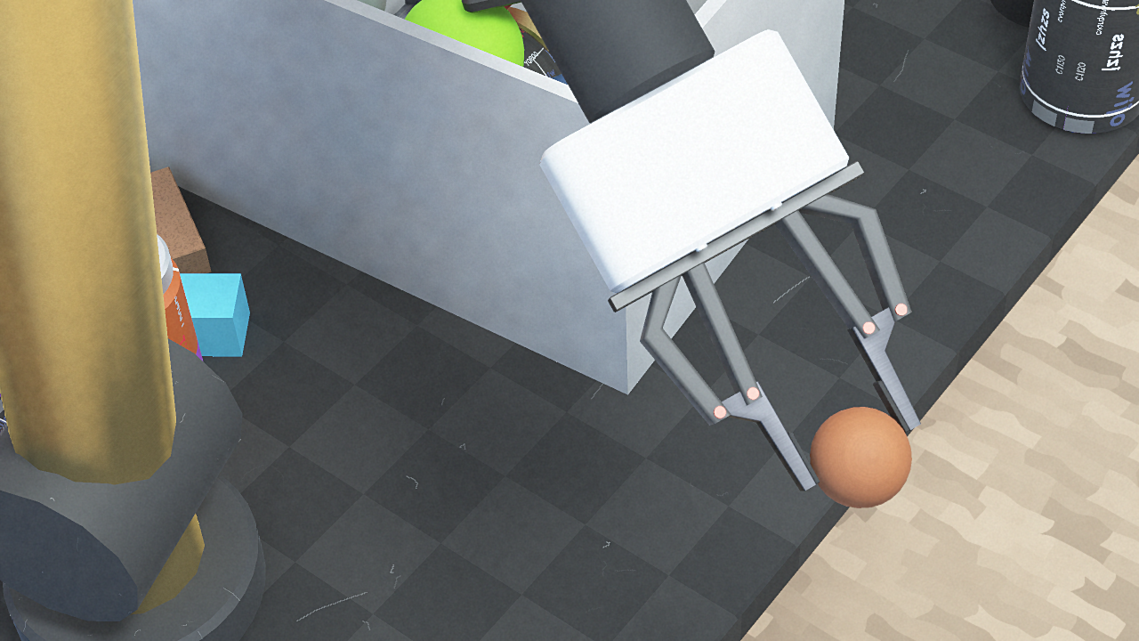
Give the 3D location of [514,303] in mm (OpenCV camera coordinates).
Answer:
(-32, -10, 1193)

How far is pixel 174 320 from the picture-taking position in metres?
1.116

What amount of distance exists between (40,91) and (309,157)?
0.447 m

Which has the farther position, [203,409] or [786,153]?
[203,409]

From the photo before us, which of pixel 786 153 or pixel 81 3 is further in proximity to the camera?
pixel 786 153

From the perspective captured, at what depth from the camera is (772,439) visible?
792 millimetres

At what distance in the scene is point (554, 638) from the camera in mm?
1084

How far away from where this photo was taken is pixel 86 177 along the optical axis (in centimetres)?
81.1

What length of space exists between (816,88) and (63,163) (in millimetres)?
595

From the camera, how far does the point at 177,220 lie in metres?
1.267

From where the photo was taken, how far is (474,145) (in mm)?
1110

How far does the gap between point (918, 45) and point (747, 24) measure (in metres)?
0.293

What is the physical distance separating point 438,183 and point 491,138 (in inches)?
2.71

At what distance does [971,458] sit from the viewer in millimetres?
2208

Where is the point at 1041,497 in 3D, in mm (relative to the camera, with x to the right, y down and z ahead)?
(504, 189, 2172)

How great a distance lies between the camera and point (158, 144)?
4.258 feet

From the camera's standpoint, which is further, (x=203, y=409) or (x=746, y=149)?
(x=203, y=409)
